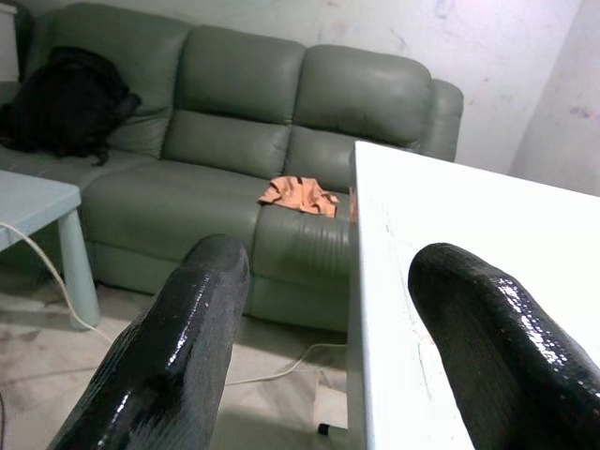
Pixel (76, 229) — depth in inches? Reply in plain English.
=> Its depth is about 39.7 inches.
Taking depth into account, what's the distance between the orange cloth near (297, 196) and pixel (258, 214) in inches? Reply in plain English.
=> 6.4 inches or so.
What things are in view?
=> Sofa, cloth, black bag or clothing, small table, white surface, cable, floor, wall
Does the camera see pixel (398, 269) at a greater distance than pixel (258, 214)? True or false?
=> false
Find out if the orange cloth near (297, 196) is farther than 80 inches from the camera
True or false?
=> false
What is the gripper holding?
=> The gripper isn't holding anything.
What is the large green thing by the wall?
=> It is a sofa with padded cushions.
